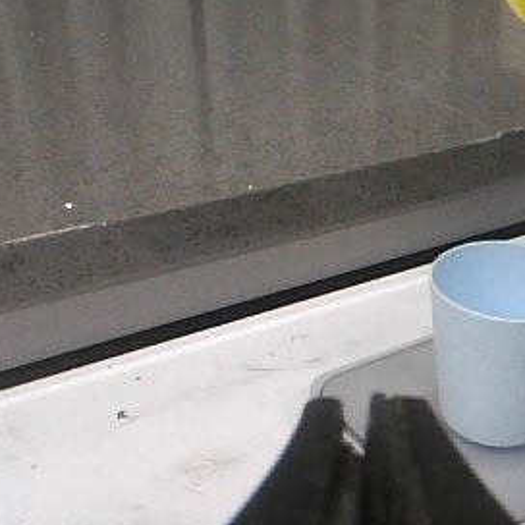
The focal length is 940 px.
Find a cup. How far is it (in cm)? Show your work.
Location: (510, 302)
Edge pixels: (510, 242), (510, 444)
Span in the image = 444 - 242 = 202 px
True span ≈ 10.1 cm
Depth = focal length * true span / span in the image = 940 * 10.1 / 202 = 47.0 cm
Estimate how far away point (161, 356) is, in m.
0.606
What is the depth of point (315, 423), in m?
0.117
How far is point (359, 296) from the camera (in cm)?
67.8
